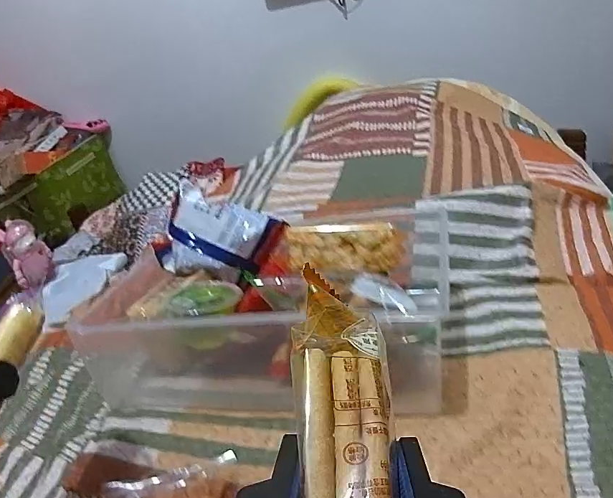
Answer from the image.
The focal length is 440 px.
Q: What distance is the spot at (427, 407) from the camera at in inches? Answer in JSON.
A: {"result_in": 9.2}
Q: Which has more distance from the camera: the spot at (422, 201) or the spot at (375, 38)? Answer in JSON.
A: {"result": "spot at (375, 38)"}
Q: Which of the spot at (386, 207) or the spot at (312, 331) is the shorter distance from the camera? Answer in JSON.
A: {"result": "spot at (312, 331)"}
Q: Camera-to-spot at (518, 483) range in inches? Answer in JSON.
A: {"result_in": 7.1}
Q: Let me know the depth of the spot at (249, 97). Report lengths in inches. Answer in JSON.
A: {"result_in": 64.8}
